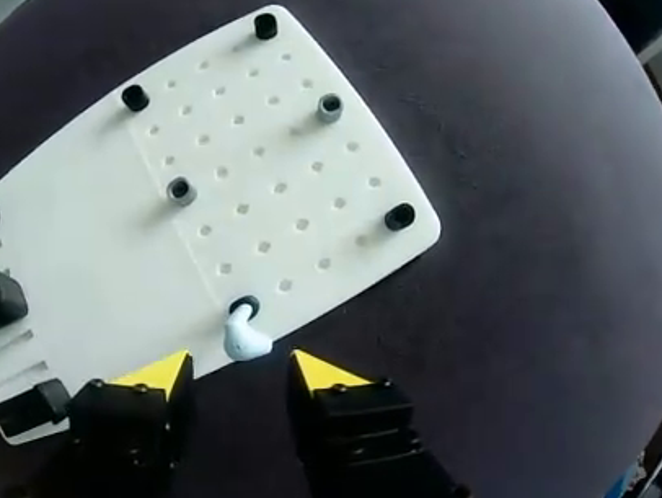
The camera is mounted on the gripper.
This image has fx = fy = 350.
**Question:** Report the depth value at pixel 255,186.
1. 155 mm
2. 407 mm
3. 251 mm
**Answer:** 1.

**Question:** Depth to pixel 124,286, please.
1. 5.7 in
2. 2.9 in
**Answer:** 1.

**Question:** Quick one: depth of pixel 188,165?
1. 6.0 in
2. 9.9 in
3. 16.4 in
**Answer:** 1.

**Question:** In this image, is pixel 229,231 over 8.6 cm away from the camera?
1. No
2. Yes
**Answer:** 2.

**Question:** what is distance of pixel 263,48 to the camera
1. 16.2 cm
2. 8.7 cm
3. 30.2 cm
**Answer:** 1.

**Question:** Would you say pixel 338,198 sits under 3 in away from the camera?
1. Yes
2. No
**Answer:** 2.

